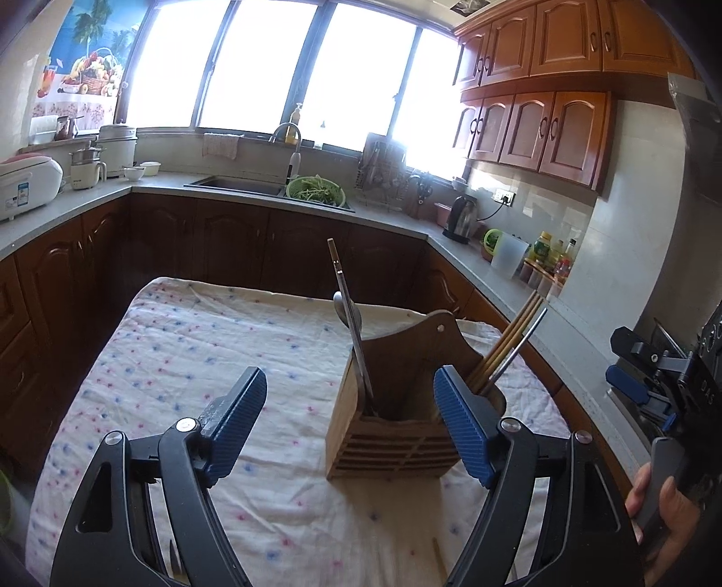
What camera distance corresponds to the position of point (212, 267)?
118.1cm

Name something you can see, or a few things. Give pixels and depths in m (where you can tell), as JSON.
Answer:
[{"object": "metal rod", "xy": [516, 350], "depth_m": 0.229}, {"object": "wooden utensil holder", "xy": [387, 433], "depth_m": 0.208}, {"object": "metal spoon", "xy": [338, 302]}, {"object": "green colander", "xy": [315, 192], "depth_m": 1.330}, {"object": "flowered tablecloth", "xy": [203, 361], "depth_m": 0.341}, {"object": "rice cooker", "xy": [27, 185]}]

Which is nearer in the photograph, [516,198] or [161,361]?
[161,361]

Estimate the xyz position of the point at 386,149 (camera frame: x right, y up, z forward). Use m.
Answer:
(0.213, 0.806, 1.375)

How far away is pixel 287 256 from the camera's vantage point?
1.214 m

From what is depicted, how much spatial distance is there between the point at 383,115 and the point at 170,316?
179.8cm

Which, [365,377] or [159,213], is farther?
[159,213]

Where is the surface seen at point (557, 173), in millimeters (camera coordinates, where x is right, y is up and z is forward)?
(804, 468, 759)

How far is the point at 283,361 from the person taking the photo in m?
0.386

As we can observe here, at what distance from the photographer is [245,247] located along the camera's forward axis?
1.164 meters

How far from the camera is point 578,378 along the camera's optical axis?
43.3 cm

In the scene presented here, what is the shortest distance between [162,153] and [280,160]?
0.804 meters

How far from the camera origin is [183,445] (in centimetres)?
6.1

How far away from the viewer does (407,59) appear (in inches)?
54.14

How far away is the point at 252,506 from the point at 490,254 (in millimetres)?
1199

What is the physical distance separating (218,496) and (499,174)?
1.948 metres

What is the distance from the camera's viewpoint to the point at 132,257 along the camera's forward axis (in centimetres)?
107.3

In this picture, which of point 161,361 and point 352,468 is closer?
point 352,468
